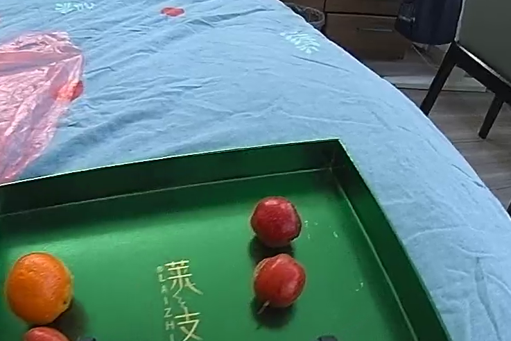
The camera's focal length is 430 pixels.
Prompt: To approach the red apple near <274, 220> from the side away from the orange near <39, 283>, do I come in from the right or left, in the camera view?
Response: Right.

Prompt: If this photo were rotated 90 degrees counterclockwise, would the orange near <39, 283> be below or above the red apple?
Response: Below.

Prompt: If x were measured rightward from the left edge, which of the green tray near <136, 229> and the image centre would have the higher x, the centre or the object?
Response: The centre.

